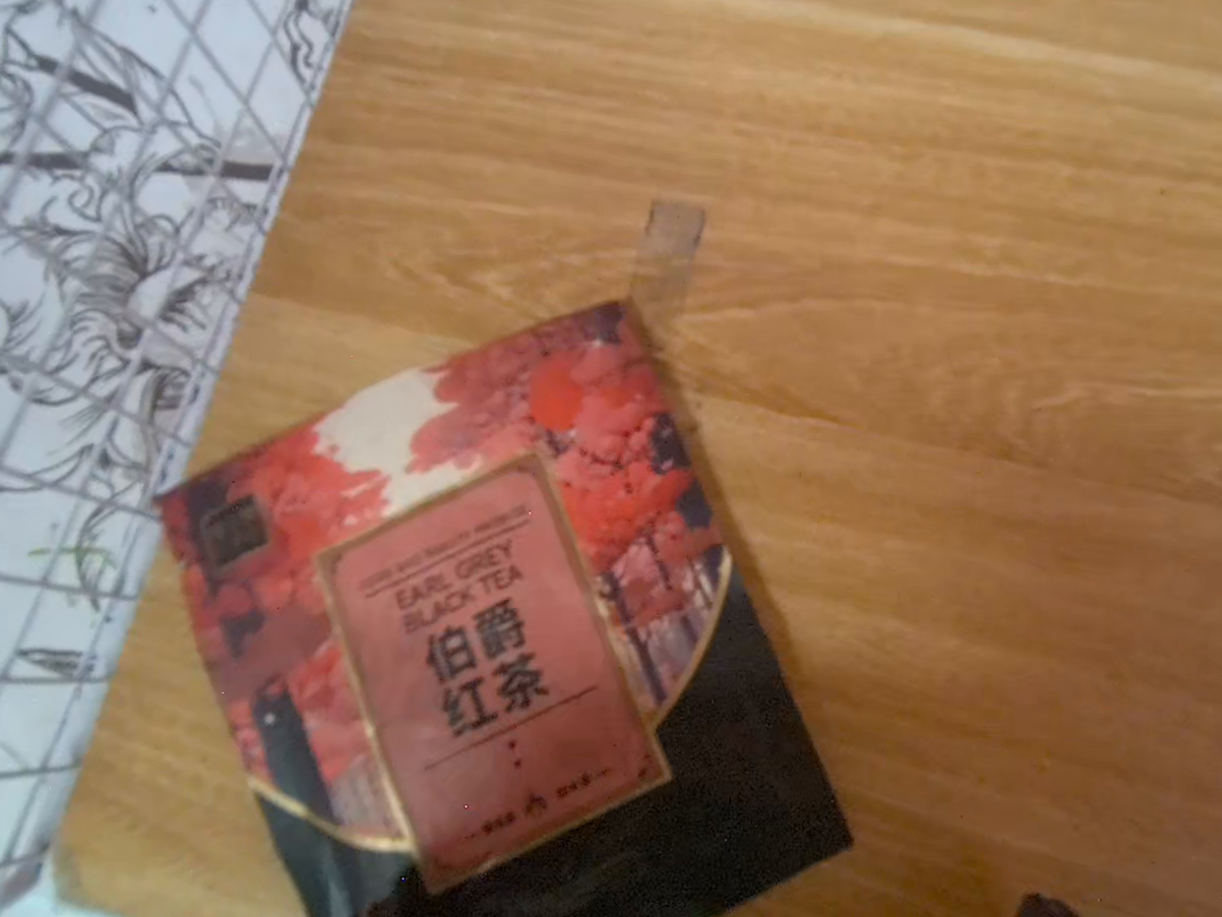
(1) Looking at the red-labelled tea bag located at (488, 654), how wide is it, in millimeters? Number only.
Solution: 38
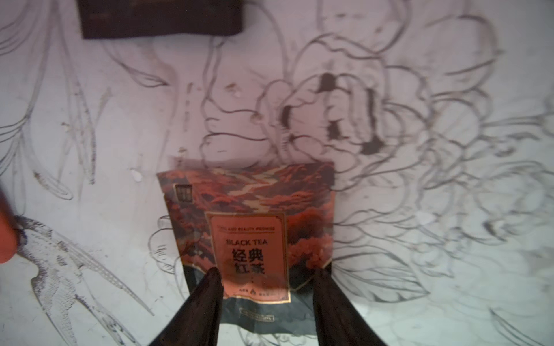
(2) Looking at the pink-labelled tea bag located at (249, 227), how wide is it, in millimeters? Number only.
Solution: 76
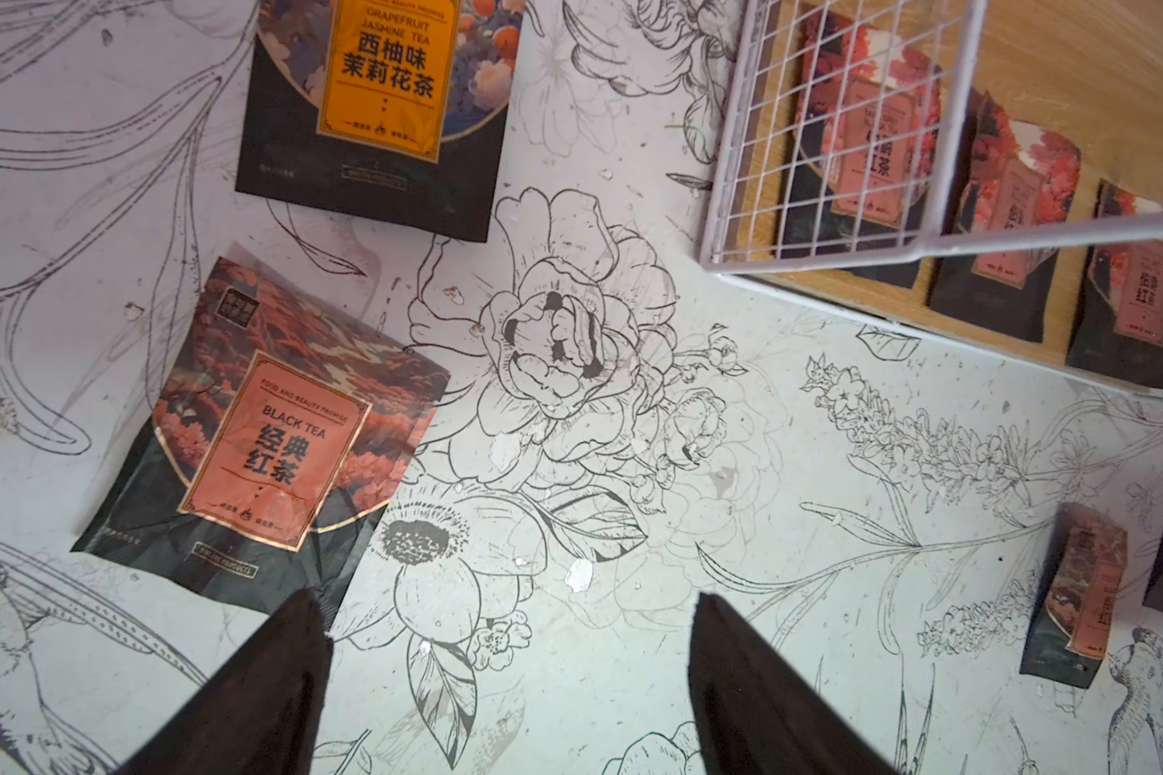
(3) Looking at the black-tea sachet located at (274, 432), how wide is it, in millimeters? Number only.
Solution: 74
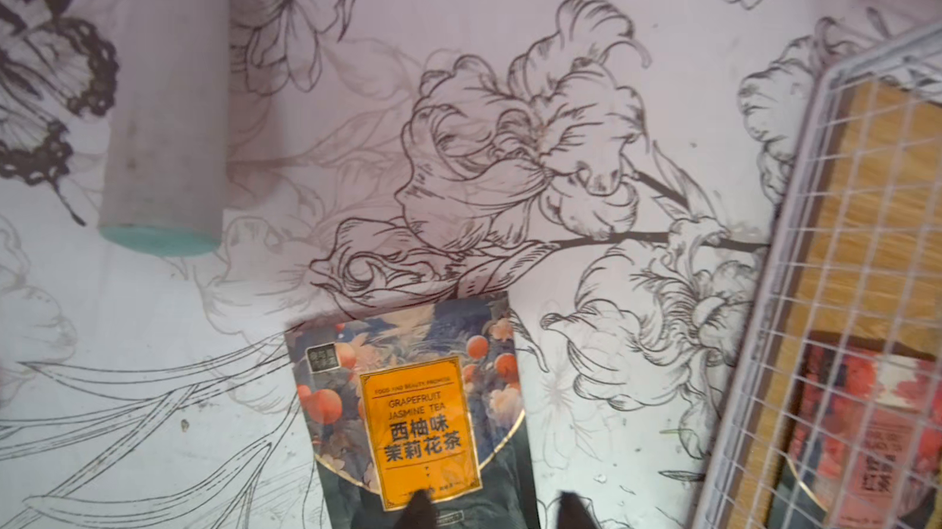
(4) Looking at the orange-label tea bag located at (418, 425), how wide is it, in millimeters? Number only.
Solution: 37
